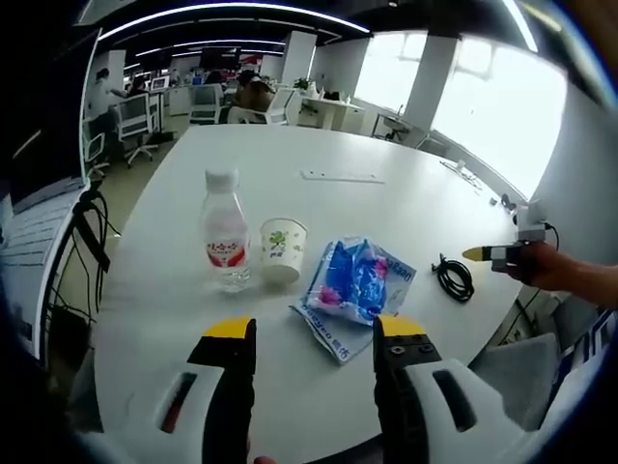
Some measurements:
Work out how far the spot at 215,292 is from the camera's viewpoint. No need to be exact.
25cm, roughly.
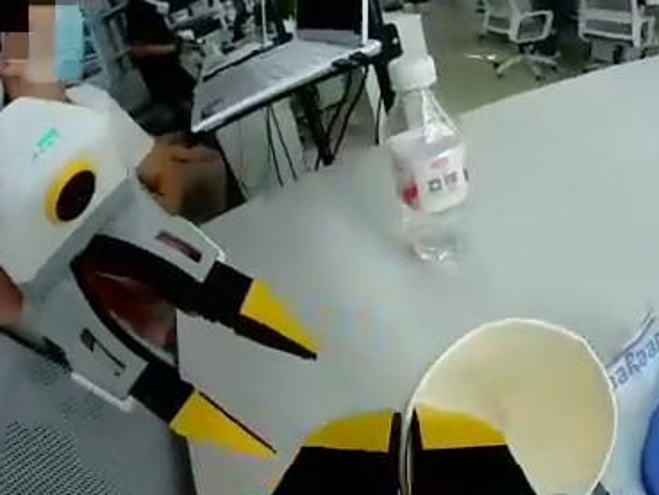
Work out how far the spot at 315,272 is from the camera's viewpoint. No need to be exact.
36cm, roughly.
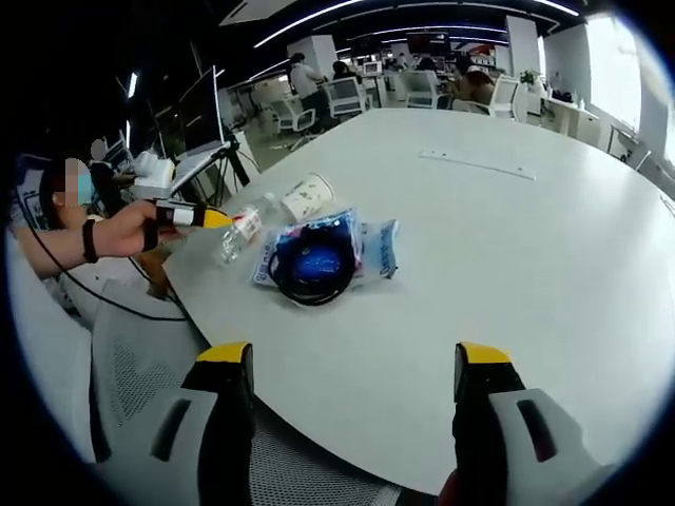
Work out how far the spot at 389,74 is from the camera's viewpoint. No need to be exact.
291cm, roughly.
